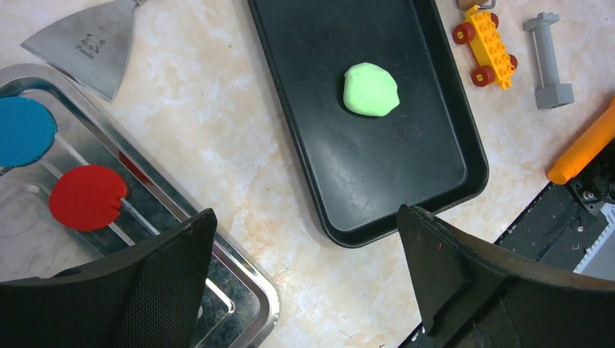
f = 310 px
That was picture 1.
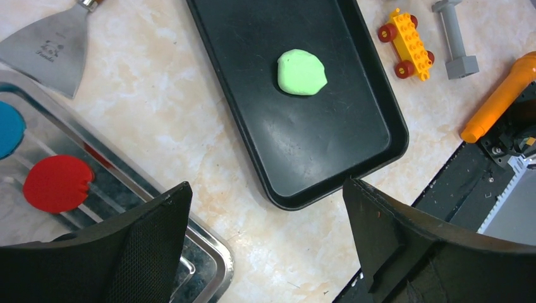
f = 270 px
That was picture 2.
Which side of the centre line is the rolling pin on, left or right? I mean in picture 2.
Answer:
right
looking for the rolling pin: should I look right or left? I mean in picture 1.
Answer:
right
